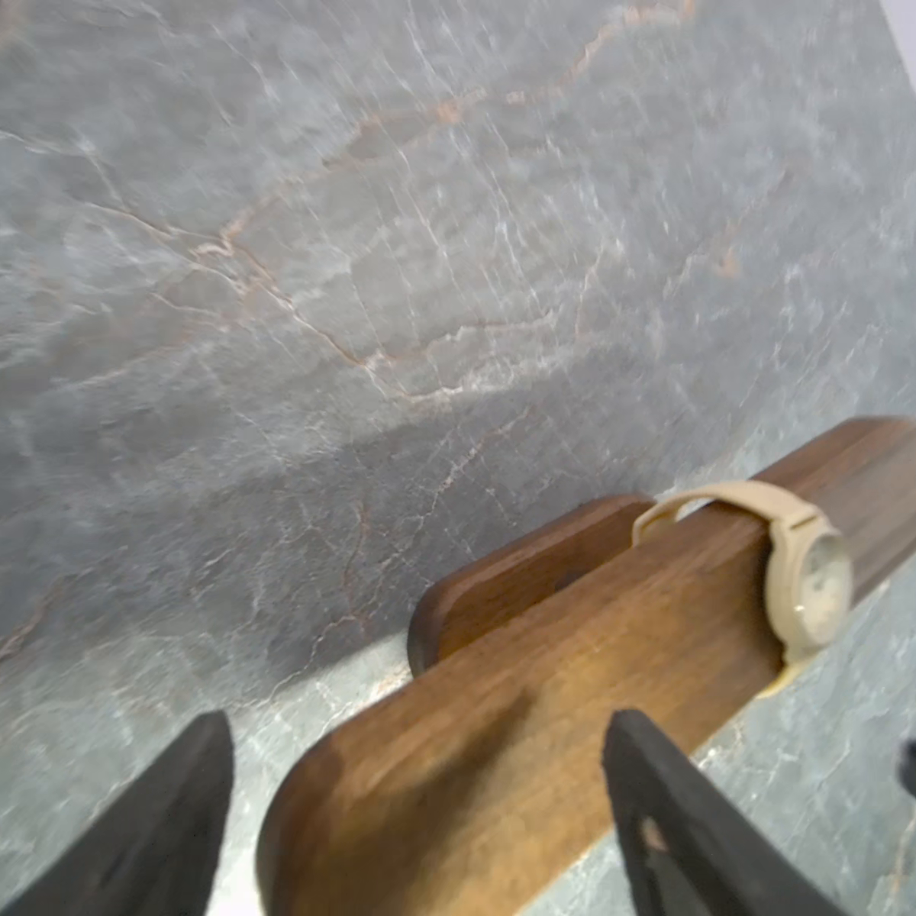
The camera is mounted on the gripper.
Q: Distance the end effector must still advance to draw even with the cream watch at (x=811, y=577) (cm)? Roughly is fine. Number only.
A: 5
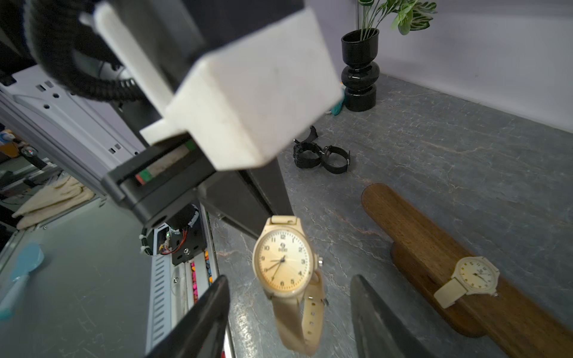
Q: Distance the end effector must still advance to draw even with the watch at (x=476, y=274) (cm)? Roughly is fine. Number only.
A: 8
